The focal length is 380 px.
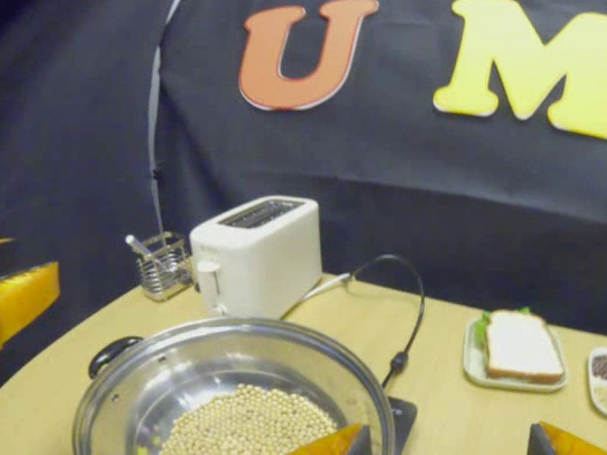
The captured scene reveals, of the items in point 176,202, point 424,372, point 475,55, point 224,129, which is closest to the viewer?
point 424,372

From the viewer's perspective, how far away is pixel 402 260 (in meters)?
0.69

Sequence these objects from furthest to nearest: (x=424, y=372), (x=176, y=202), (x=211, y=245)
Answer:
(x=176, y=202) → (x=211, y=245) → (x=424, y=372)

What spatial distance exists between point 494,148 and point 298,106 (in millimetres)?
391

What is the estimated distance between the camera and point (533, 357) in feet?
1.27

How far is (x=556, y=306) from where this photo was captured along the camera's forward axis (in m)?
0.58

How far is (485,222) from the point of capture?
621mm

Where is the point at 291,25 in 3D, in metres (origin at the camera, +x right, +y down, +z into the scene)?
(-0.076, -0.483, 0.692)

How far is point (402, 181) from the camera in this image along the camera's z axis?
2.201 ft

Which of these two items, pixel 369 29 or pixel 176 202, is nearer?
pixel 369 29

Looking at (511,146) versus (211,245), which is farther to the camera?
(511,146)

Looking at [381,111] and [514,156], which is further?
[381,111]

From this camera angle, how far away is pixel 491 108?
1.873 ft

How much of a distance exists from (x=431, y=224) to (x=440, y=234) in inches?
1.14

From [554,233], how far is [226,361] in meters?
0.59

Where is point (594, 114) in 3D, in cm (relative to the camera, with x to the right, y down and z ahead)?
(47.3, -25.9, 47.9)

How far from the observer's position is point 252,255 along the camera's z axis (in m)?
0.50

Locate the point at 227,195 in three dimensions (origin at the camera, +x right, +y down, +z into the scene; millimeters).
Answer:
(-184, -89, 872)

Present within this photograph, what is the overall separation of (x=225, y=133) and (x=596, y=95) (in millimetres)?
758

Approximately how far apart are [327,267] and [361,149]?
29.3 cm

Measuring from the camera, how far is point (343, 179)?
727 mm

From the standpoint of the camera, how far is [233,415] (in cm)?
31.1

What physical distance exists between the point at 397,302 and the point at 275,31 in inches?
27.09
